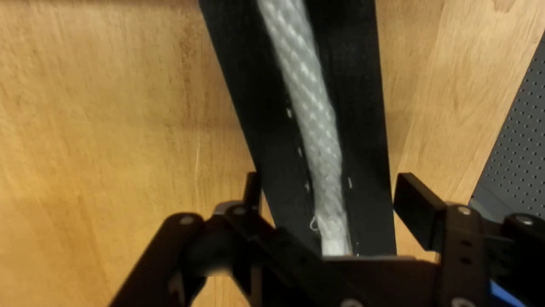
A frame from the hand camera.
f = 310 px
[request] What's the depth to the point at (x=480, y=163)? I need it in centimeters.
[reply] 24.2 centimeters
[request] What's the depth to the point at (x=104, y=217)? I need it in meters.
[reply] 0.232 meters
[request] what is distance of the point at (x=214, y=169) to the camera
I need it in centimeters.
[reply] 22.1 centimeters
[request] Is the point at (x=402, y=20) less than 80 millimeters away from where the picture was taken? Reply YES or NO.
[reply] NO
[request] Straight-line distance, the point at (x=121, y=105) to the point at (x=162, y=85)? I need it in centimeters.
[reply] 3.0 centimeters
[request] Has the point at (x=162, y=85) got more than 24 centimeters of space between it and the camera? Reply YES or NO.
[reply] NO
